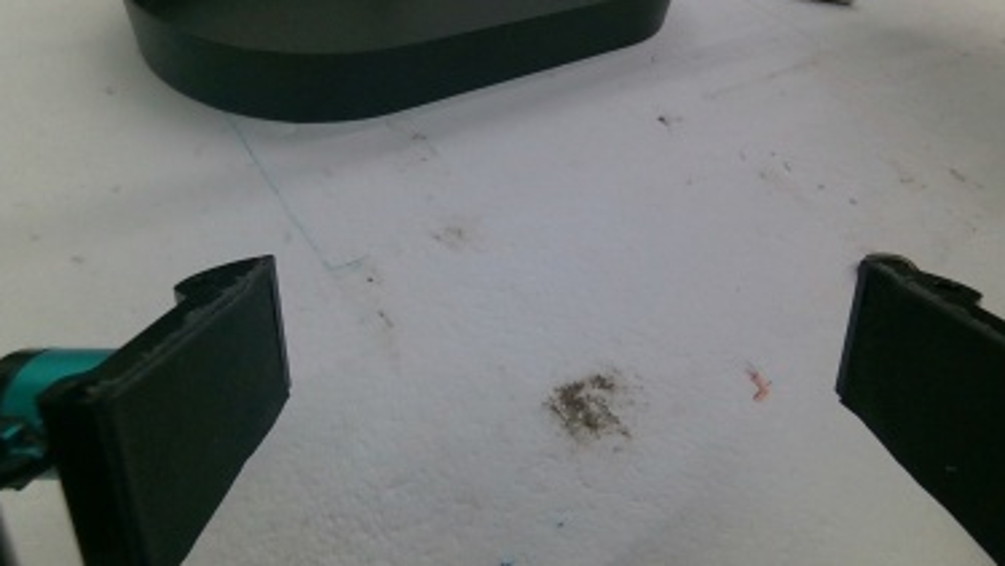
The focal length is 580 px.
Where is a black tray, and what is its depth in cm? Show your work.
Pixel: (309, 25)
Edge pixels: (132, 24), (660, 24)
Apparent size = 660 − 132 = 528 px
True size ≈ 25.3 cm
Distance from the camera = focal length × true size ÷ apparent size = 580 × 25.3 ÷ 528 = 27.8 cm
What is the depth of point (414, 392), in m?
0.160
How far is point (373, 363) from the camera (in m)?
0.164
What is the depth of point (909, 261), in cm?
22.9
